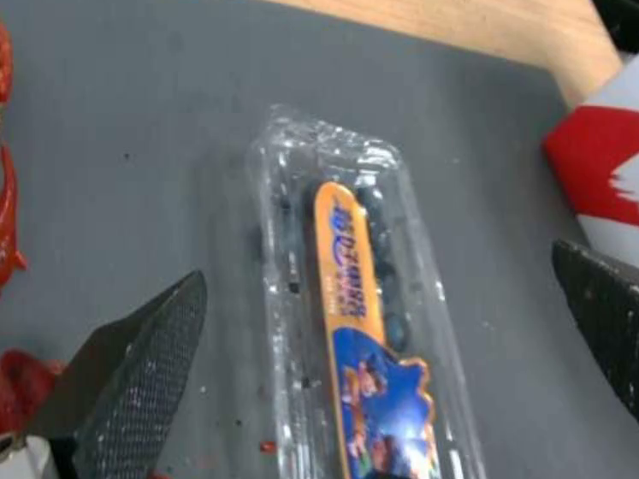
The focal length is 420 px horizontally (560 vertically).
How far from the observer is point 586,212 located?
0.382 meters

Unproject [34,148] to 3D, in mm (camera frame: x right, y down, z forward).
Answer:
(-131, -32, 197)

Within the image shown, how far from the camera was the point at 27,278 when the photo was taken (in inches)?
7.08

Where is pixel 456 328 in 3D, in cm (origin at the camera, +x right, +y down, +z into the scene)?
(9.2, 4.5, 27.5)

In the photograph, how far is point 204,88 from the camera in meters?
0.252

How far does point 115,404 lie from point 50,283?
128 millimetres

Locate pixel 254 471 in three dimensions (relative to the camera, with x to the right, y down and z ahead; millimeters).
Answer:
(-29, 80, 193)

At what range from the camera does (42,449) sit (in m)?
0.069

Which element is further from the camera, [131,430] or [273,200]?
[273,200]

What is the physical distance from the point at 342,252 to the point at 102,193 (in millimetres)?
121

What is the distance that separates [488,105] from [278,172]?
0.252m

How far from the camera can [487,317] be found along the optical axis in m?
0.292

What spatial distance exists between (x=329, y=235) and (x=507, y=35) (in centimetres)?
36.3

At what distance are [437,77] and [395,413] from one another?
248 mm

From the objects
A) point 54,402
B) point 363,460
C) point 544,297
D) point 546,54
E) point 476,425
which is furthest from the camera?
point 546,54

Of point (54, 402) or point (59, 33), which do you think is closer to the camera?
point (54, 402)

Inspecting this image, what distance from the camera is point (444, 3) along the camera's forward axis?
420 millimetres

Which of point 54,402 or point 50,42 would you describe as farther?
point 50,42

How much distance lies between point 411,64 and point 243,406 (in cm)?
26.1

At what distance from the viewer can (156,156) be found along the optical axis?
223mm

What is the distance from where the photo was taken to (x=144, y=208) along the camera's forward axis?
211 mm

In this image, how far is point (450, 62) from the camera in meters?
0.386

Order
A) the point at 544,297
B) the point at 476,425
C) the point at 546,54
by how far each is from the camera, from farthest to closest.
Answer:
the point at 546,54 → the point at 544,297 → the point at 476,425
